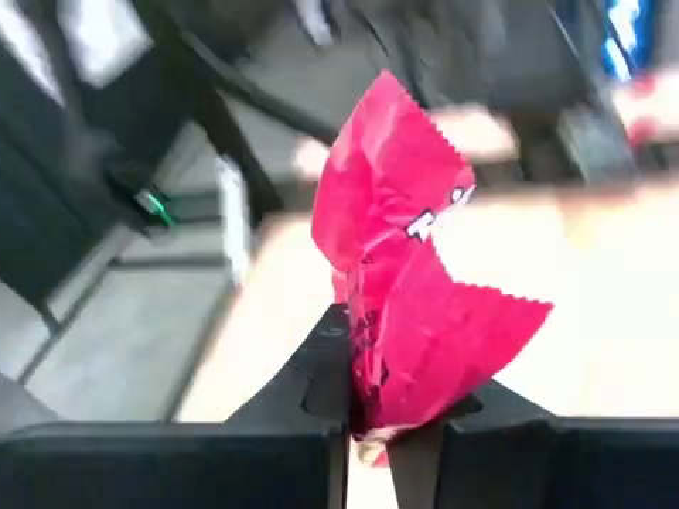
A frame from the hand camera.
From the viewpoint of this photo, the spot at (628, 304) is 41.1 cm away.
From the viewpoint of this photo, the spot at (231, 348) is 53.6 cm away.
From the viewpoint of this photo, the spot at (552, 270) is 46.2 cm away.
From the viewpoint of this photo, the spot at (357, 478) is 38.2 cm away.
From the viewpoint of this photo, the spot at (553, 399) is 37.4 cm away.
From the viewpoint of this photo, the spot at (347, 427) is 5.8 cm away.
